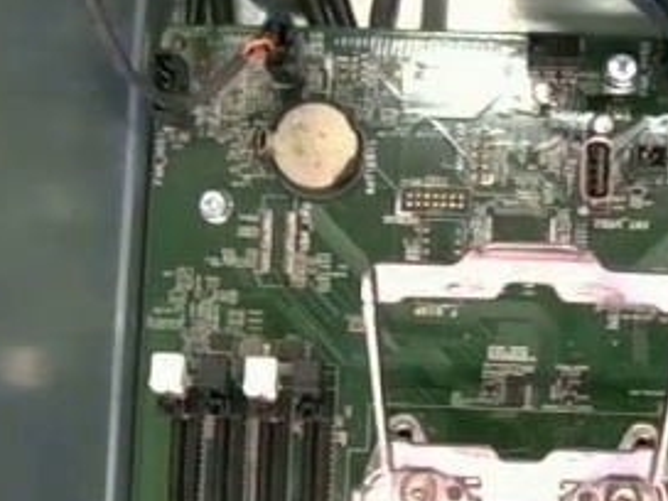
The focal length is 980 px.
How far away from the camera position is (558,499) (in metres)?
0.210

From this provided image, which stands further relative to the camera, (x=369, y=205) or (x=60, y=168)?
(x=369, y=205)

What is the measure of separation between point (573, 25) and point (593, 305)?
0.073m

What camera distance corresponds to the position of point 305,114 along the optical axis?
233 millimetres

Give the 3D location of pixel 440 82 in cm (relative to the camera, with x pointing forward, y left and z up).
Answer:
(23.4, -2.6, 4.0)

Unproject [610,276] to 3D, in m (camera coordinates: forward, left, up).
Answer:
(0.220, -0.064, -0.006)

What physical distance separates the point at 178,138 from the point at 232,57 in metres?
0.030

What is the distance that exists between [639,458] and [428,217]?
7.4 centimetres

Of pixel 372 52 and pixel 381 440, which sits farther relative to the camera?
pixel 372 52

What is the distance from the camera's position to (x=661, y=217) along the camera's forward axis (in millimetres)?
220

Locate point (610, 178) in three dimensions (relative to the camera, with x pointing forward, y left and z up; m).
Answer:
(0.210, -0.061, 0.016)

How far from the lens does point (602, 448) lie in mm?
215

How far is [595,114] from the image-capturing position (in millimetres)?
226

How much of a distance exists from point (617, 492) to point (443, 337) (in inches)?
2.09

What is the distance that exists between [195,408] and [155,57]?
0.266ft

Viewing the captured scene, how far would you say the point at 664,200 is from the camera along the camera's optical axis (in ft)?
0.725

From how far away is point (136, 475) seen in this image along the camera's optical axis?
0.231 m

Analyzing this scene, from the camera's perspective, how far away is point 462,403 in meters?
0.222

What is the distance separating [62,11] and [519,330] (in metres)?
0.116

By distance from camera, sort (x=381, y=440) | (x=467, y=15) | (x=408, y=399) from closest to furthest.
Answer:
(x=381, y=440) → (x=408, y=399) → (x=467, y=15)

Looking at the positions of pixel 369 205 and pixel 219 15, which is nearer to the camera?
pixel 369 205

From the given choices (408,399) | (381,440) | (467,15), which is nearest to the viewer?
(381,440)

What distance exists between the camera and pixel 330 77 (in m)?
0.239
